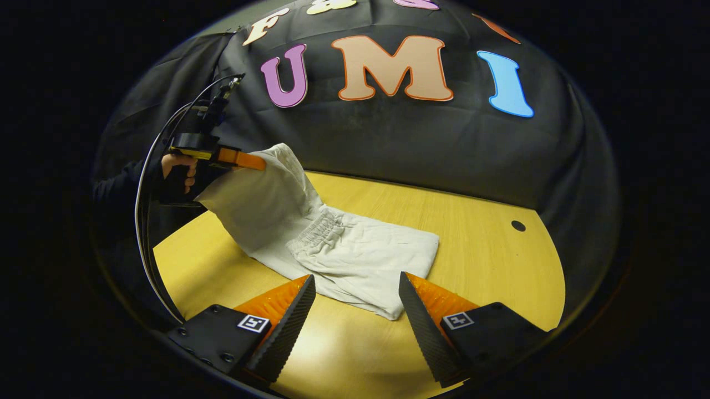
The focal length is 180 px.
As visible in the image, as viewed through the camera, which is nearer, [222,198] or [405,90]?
[222,198]

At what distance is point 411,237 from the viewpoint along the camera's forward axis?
0.358 metres

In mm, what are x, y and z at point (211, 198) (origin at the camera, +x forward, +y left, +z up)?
(232, 250, 12)

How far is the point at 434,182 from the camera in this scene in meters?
0.584

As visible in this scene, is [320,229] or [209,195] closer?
[209,195]

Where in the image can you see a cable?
[138,198]

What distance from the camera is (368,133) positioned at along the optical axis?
571mm

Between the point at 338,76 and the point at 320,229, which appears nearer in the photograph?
the point at 320,229

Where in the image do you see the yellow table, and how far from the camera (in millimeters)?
(488,260), 285 millimeters

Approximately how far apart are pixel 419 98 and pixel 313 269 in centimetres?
58.1

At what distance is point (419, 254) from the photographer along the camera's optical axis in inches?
11.95

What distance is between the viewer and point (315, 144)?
681mm

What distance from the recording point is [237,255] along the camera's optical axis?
1.129ft

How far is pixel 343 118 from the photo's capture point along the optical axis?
0.565 m

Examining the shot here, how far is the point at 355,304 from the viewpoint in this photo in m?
0.238

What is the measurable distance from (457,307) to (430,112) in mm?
558

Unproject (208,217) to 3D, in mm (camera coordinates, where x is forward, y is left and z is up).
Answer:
(494, 552, -57)

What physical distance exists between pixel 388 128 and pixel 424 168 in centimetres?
19.6

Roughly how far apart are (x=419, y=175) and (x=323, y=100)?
465 mm
